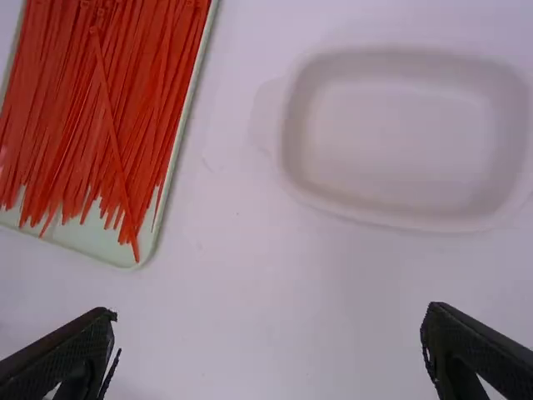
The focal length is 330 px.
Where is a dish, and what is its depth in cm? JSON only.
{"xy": [408, 138], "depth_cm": 28.4}
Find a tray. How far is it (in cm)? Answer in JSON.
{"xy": [125, 248], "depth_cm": 35.1}
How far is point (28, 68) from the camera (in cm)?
39.7
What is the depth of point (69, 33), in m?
0.380
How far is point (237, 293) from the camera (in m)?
0.316
